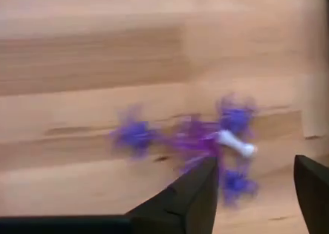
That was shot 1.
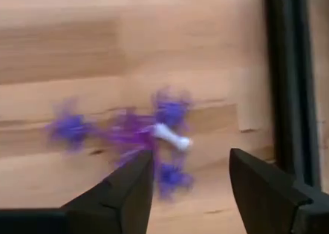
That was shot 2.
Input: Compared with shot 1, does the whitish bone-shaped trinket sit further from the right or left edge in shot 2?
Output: right
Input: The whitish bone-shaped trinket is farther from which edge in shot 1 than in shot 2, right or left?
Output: left
